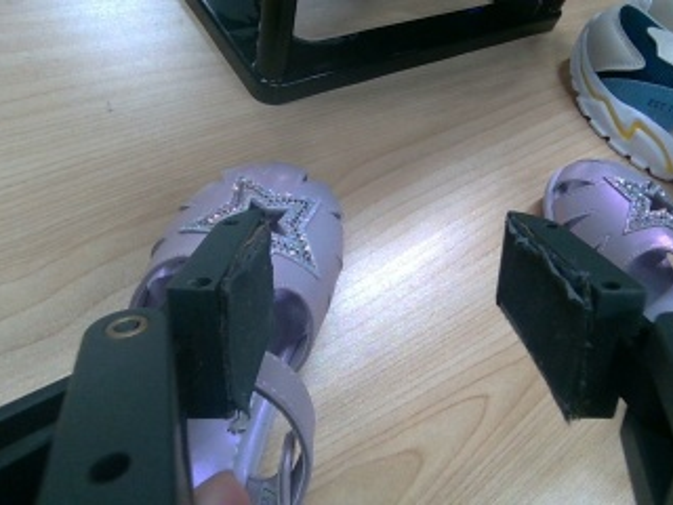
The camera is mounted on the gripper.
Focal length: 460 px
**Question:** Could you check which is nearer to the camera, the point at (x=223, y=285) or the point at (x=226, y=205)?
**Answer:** point at (x=223, y=285)

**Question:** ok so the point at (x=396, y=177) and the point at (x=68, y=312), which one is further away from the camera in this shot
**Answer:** point at (x=396, y=177)

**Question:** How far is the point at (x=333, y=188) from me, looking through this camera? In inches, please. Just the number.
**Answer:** 9.1

